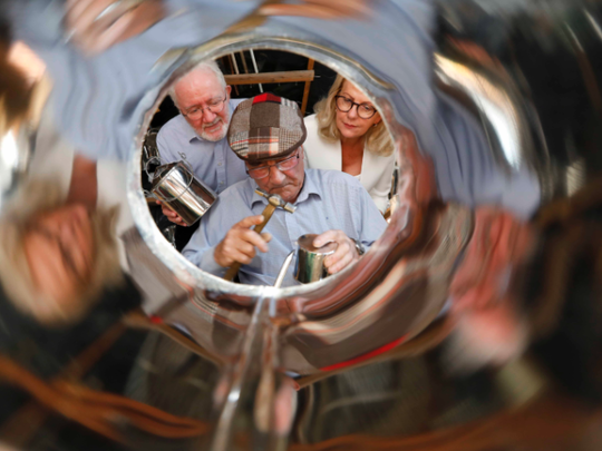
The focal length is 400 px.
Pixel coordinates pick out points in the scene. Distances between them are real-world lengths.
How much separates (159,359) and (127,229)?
0.21 m

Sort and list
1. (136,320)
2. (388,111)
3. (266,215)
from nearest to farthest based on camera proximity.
1. (136,320)
2. (388,111)
3. (266,215)

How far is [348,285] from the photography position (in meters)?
0.60

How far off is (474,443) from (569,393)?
0.07 meters

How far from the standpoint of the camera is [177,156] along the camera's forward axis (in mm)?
1223

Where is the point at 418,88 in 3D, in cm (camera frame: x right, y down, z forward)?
(14, -16, 49)

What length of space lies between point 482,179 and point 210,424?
1.21ft

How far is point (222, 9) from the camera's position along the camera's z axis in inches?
18.5

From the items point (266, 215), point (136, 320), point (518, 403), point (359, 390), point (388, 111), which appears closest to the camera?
point (518, 403)

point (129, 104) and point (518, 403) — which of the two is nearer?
point (518, 403)

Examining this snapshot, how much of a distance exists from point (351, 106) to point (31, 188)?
2.78 feet

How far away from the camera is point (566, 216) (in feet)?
1.20

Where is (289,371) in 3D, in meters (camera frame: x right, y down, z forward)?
(-0.01, 0.15, 0.41)

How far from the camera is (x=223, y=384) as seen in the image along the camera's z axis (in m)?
0.38

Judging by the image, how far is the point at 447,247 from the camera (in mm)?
481

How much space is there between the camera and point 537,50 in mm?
369

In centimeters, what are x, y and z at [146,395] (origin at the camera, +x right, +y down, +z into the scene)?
(-14, 15, 35)

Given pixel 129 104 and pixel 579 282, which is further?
pixel 129 104

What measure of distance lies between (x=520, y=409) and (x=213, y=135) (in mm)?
1062

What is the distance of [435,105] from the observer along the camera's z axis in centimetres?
48

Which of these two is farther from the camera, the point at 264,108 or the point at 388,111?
the point at 264,108

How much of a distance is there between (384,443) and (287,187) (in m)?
0.87

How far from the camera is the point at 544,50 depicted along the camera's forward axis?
37 cm
